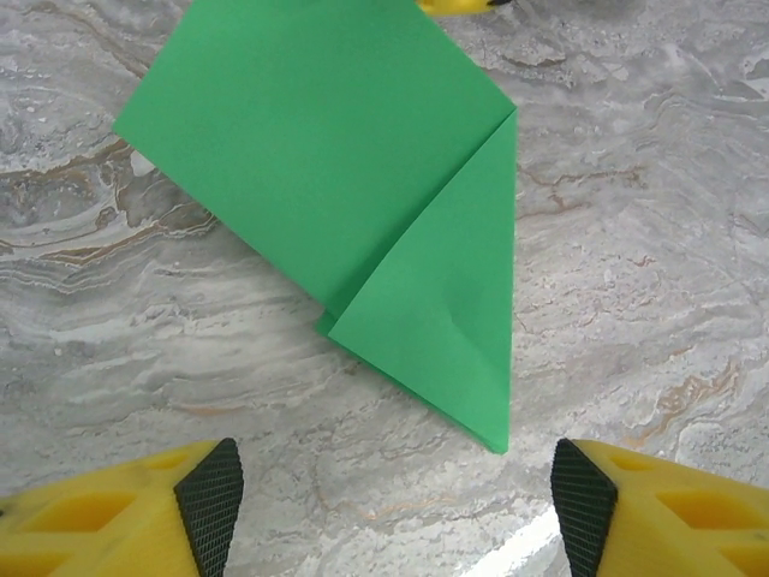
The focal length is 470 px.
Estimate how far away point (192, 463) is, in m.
0.078
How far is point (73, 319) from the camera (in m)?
0.180
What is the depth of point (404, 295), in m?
0.163
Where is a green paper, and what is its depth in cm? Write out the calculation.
Position in the image: (332, 126)
Opposite edges: (297, 280), (490, 81)
Size in the image = sqrt((490 - 297)**2 + (280 - 81)**2) = 277 px
Physical size ~ 9.0 cm
Depth = focal length * physical size / size in the image = 470 * 9.0 / 277 = 15.3 cm
